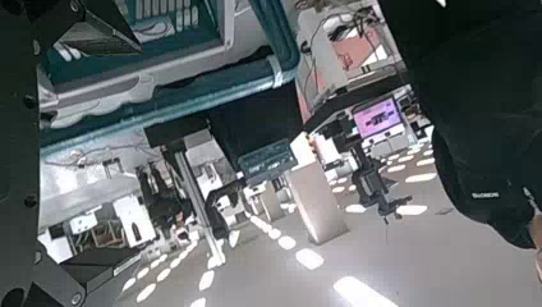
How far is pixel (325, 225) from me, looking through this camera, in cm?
Approximately 586.5 cm
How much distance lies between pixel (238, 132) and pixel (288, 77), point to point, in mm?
Approximately 2104 mm
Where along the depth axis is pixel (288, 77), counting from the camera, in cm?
Approximately 17.0 cm
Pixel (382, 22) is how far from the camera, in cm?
Approximately 209.4 cm
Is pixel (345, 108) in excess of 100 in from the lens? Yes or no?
No
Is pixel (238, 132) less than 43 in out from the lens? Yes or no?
No
